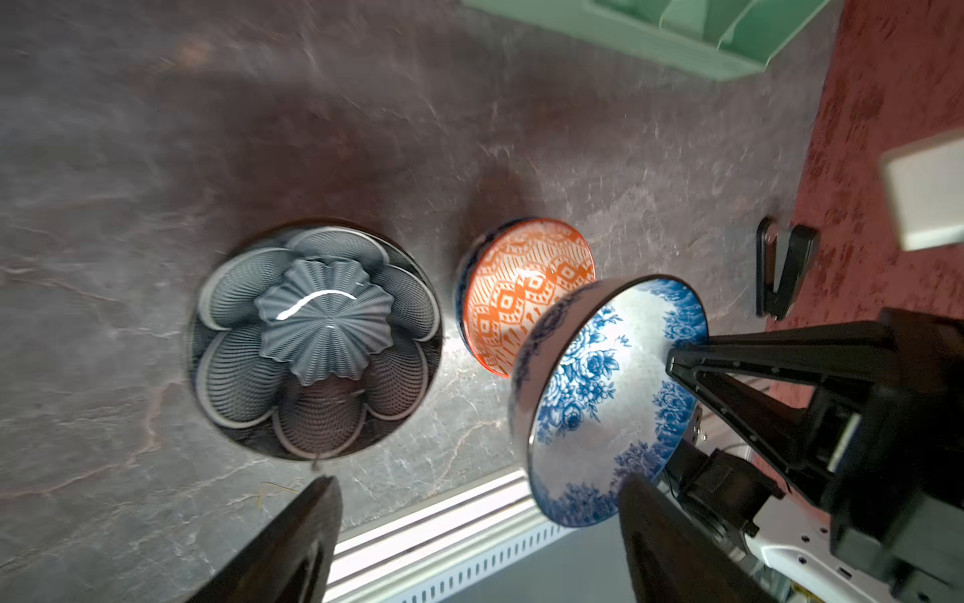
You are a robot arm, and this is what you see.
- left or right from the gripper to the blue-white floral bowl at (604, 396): Right
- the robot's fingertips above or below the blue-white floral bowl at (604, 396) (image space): Below
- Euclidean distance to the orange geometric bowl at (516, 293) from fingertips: 22 centimetres
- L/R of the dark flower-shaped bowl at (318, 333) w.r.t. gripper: Left
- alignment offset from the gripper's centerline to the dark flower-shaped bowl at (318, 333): Left by 10 centimetres; down by 2 centimetres
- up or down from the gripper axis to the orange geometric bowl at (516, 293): Down
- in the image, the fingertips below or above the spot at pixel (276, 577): Above
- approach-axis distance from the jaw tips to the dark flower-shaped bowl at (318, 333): 11 centimetres
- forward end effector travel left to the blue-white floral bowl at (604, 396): 9 centimetres
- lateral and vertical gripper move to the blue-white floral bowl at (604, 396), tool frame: Right by 8 centimetres; down by 5 centimetres
